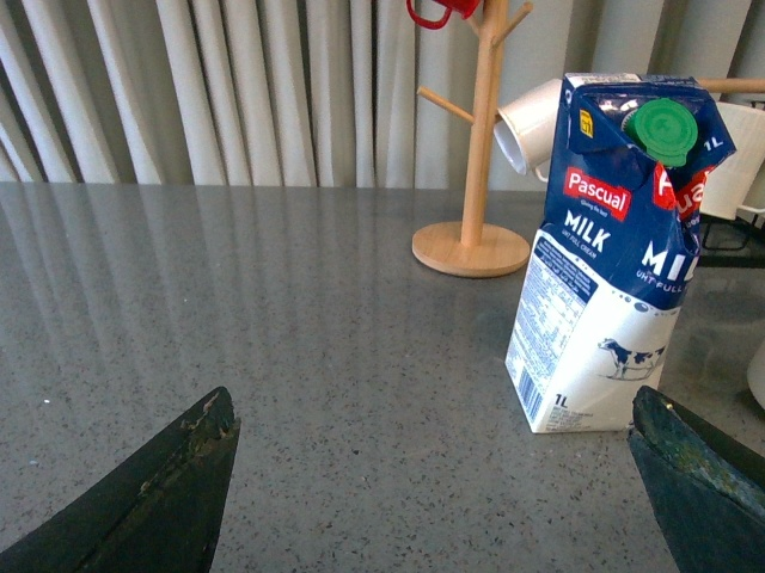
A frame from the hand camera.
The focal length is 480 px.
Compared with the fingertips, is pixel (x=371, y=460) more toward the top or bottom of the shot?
Bottom
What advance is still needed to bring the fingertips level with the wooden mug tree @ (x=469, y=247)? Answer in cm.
39.6 cm
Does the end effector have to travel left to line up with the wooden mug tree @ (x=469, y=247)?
No
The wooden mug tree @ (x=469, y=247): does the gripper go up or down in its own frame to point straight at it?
Down
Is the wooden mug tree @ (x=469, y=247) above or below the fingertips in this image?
Above
